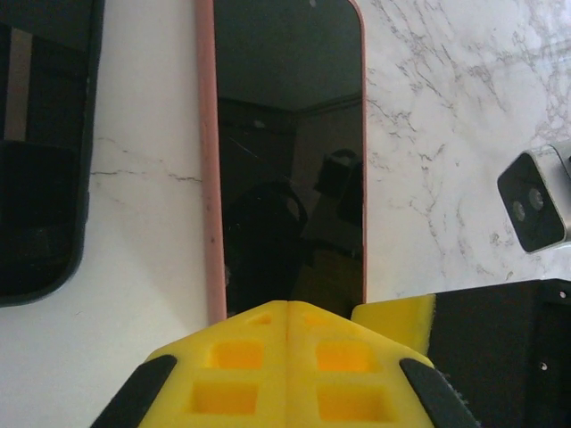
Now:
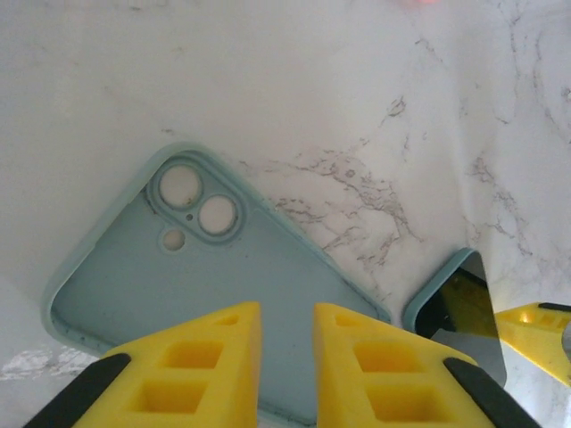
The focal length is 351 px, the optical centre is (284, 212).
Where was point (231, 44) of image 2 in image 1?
out of view
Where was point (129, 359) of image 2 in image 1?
on the gripper
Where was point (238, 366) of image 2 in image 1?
on the gripper
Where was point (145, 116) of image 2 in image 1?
out of view
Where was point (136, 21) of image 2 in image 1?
out of view
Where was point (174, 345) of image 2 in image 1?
on the gripper
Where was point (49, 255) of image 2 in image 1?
out of view
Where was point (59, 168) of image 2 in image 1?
out of view
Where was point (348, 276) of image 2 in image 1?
out of view
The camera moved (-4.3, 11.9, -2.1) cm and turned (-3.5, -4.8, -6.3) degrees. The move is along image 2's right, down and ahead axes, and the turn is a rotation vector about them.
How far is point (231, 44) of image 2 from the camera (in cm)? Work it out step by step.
In image 1: out of view, so can't triangulate
Estimated depth ≈ 12.6 cm
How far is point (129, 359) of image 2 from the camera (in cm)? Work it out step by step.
In image 1: it moves with the camera, so can't triangulate
Estimated depth ≈ 6.3 cm
